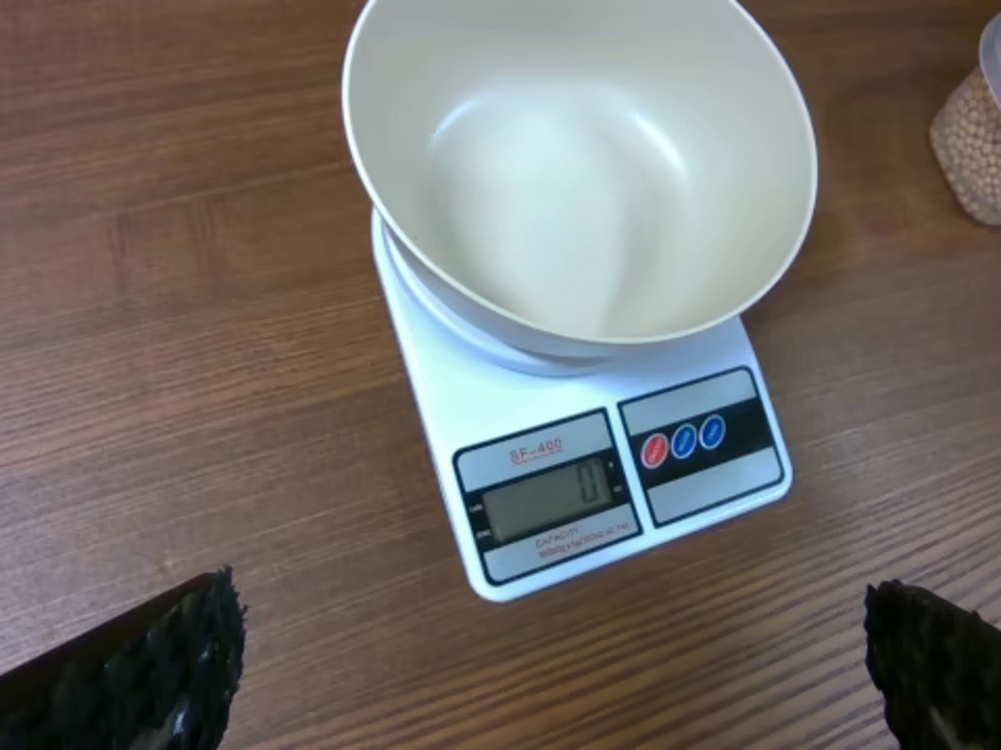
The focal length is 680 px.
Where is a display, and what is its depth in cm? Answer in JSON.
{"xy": [553, 498], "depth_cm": 27.4}
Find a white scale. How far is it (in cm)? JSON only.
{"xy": [599, 461], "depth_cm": 28.2}
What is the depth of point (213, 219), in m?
0.294
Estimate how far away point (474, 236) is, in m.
0.277
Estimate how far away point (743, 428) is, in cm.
30.2
